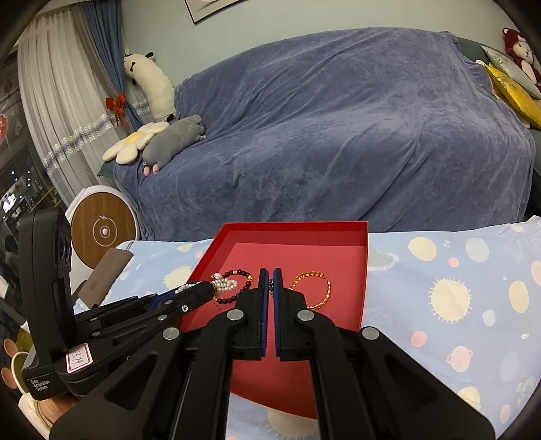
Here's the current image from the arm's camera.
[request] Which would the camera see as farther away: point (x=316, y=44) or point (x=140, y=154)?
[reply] point (x=140, y=154)
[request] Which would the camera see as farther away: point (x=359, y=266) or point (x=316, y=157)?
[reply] point (x=316, y=157)
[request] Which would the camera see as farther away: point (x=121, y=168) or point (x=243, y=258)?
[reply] point (x=121, y=168)
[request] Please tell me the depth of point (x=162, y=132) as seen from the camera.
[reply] 103.8 centimeters
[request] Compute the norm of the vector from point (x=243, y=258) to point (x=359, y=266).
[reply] 18.9 centimeters
